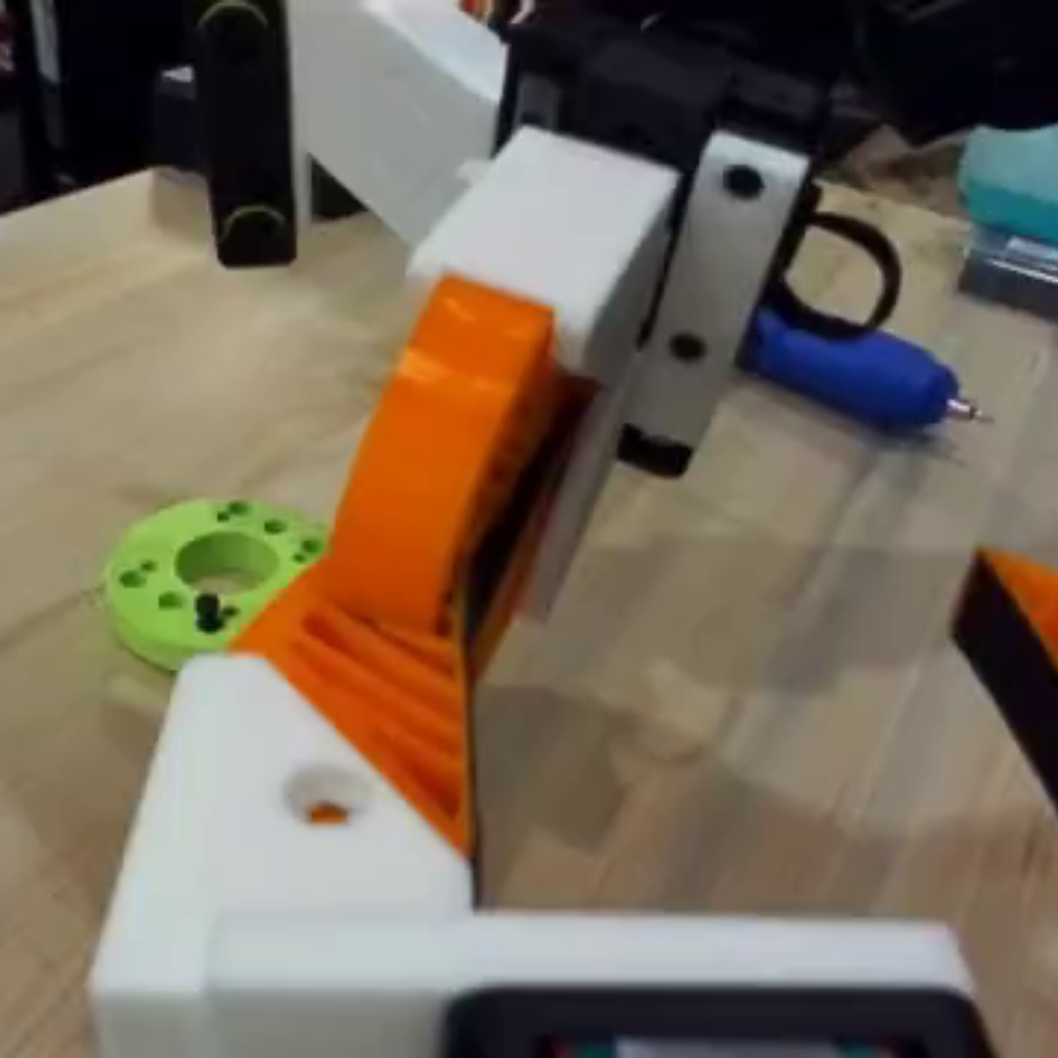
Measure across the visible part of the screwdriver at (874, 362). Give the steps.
Real size ≈ 4.7 cm
Opposite edges: (855, 415), (886, 333)
Size in the image = sqrt((886 - 855)^2 + (415 - 333)^2) = 88 px
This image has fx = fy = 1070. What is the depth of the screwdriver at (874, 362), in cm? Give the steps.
Depth = focal length * real size / size in the image = 1070 * 4.7 / 88 = 57.1 cm
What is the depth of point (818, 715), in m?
0.407
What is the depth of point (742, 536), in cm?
49.4
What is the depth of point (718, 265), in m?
0.205
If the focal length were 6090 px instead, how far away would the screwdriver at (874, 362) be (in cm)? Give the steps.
Depth = focal length * real size / size in the image = 6090 * 4.7 / 88 = 325.3 cm
